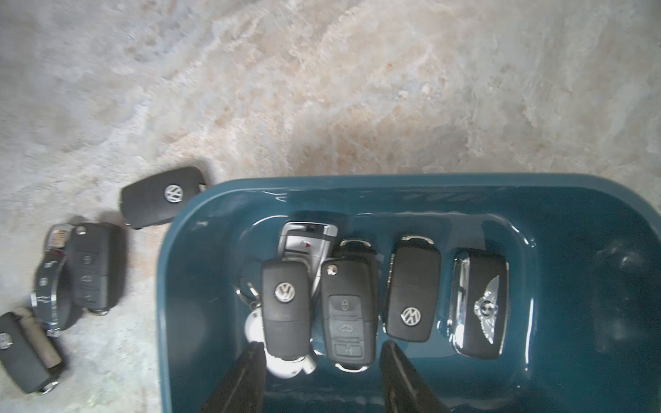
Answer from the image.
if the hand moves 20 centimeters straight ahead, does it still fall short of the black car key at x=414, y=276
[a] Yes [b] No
[b]
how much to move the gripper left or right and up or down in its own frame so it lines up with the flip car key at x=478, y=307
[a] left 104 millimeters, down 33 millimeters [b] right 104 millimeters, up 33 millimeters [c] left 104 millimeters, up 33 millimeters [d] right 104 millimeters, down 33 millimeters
[d]
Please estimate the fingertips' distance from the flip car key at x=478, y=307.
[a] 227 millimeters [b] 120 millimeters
[b]
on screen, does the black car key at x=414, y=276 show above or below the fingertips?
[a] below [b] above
[b]
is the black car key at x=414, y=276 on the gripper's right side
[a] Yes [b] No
[a]
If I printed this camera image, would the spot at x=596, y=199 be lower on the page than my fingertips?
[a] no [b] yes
[a]
